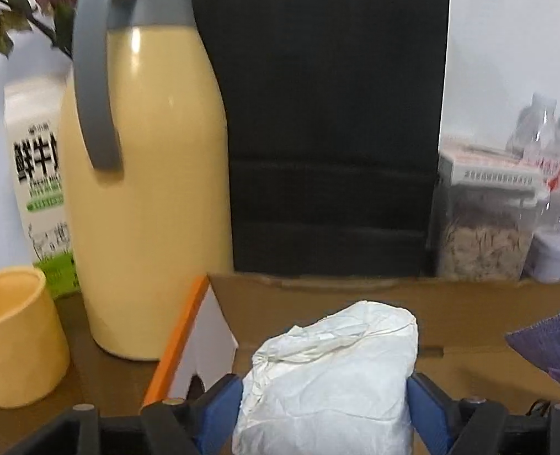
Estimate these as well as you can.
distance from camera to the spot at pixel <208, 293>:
29.0 centimeters
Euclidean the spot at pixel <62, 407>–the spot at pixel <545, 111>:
58.5 centimeters
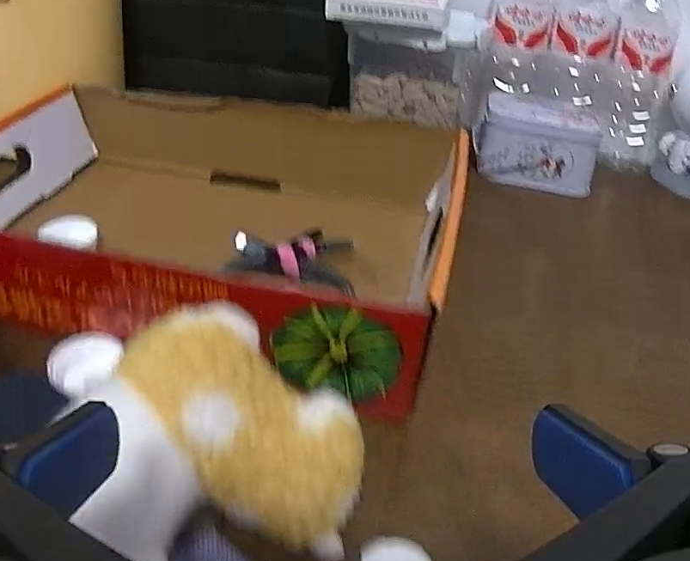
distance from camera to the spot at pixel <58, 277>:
29.0 centimeters
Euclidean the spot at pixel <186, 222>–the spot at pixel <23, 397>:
21.6 centimeters
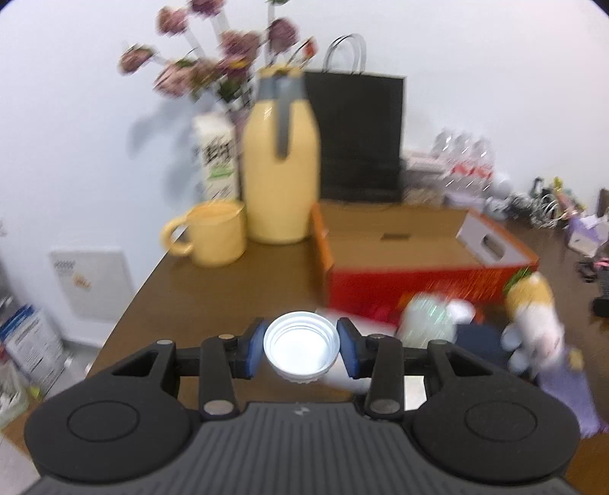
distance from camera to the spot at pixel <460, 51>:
52.7 centimeters
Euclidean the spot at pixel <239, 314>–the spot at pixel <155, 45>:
71.9 centimeters
